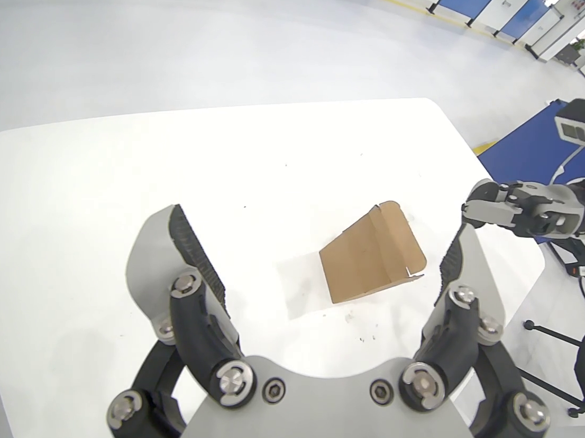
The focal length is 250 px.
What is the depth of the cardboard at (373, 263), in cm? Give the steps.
Physical size ≈ 8.1 cm
Opposite edges: (359, 219), (382, 289)
Size in the image = √((382 - 359)² + (289 - 219)²) = 74 px
Depth = focal length · physical size / size in the image = 250 · 8.1 / 74 = 27.4 cm
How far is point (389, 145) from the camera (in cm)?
59.0
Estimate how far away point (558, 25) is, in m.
4.949
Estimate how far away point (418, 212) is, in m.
0.531
